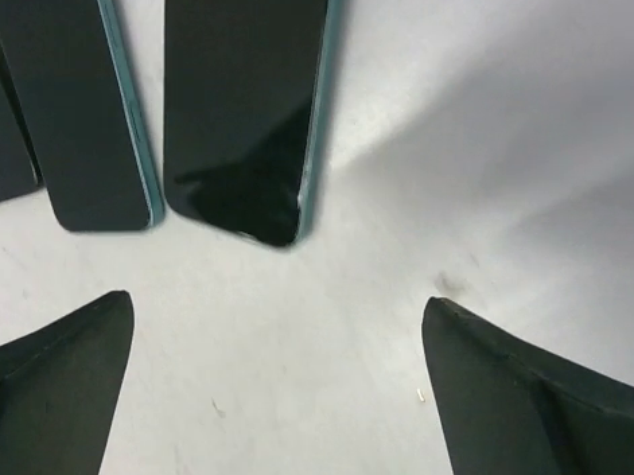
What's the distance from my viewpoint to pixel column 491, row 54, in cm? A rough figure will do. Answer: About 17 cm from the camera.
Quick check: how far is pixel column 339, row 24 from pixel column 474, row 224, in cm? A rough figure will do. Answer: They're about 8 cm apart.
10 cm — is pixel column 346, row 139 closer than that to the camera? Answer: No
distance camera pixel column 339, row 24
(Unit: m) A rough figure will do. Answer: Depth: 0.18 m.
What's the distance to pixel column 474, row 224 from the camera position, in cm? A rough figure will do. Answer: The camera is 18 cm from pixel column 474, row 224.
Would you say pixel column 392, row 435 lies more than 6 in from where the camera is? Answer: Yes
